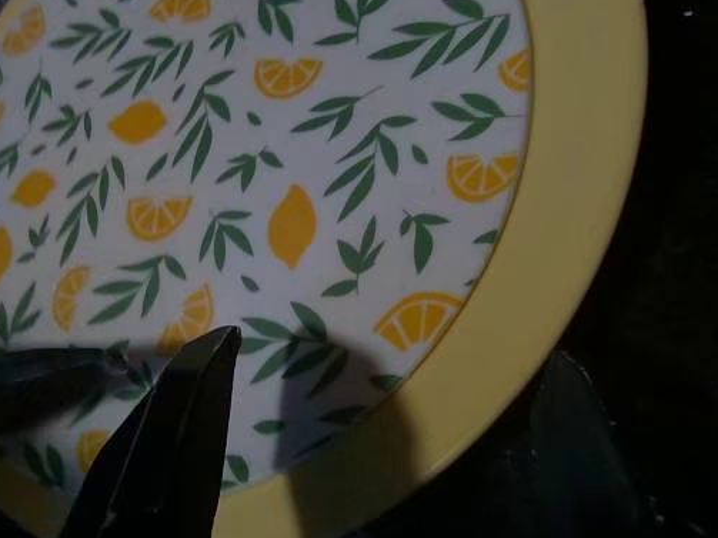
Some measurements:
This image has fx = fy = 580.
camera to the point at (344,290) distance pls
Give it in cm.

Around 12.6 centimetres

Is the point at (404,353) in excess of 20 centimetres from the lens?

No

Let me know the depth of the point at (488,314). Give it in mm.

Around 106 millimetres

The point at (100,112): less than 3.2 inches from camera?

No

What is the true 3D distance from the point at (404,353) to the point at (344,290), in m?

Around 0.021 metres

